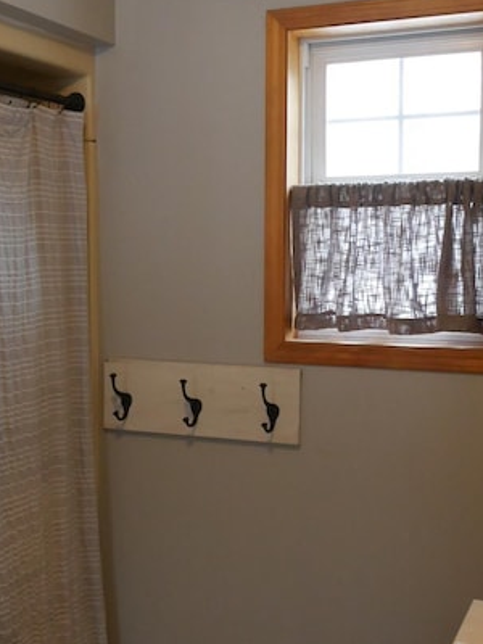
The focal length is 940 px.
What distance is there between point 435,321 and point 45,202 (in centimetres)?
116

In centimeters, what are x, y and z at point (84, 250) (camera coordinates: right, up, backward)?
(-49, 22, -287)

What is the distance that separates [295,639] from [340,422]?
68cm

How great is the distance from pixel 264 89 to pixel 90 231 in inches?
27.2

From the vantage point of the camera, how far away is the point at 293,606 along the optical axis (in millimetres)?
2817

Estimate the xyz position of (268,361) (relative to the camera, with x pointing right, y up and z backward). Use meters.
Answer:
(0.08, -0.12, -2.80)

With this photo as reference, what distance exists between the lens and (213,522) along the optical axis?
2.88 meters

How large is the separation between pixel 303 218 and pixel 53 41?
90 centimetres

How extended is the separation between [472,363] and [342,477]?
19.5 inches

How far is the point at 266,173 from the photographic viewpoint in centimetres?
277

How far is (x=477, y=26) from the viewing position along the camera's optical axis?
265 centimetres

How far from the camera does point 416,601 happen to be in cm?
269

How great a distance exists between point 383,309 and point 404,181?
368mm

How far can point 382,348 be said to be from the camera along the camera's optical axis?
8.74 ft

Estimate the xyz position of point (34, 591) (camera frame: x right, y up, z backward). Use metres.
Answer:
(-0.58, -0.76, -2.59)

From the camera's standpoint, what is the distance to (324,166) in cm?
285

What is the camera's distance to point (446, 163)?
2711 mm

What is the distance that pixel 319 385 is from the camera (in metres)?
2.75
